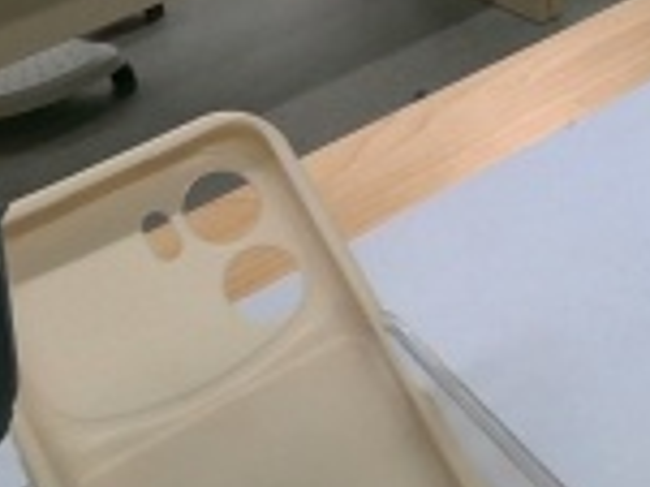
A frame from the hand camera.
- Pick the nearer of the spot at (380, 105) and the cream plastic phone case near (290, 467).
= cream plastic phone case near (290, 467)
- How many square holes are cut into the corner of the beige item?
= None, the holes are rounded
- Checking: how far is the spot at (488, 247) from my camera right now? Use cm. Leave out the unit.
= 34
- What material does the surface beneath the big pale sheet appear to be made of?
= Wood
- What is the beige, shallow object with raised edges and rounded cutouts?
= A phone case
- Pick the nearer of the spot at (630, 191) and the spot at (195, 131).
= spot at (195, 131)
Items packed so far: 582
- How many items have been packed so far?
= 582 items
